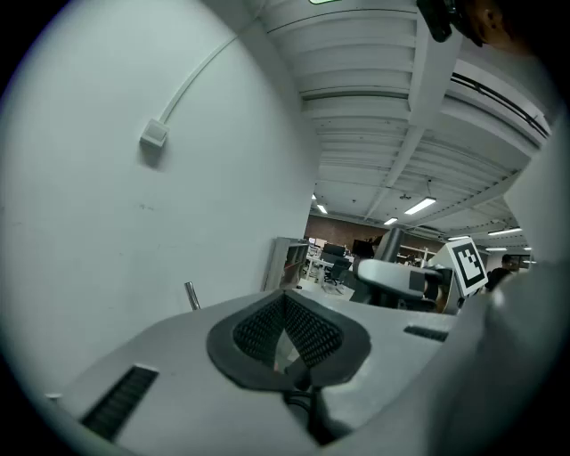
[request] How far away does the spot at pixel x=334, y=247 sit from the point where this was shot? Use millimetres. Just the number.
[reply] 3881
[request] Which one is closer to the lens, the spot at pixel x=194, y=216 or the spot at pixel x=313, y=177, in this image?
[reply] spot at pixel x=194, y=216
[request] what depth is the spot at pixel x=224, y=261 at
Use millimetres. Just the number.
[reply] 800
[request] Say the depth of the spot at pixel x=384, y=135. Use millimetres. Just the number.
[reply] 1380
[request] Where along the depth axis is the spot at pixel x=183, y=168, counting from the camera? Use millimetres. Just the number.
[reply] 475
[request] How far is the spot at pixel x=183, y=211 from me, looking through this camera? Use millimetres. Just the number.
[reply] 524
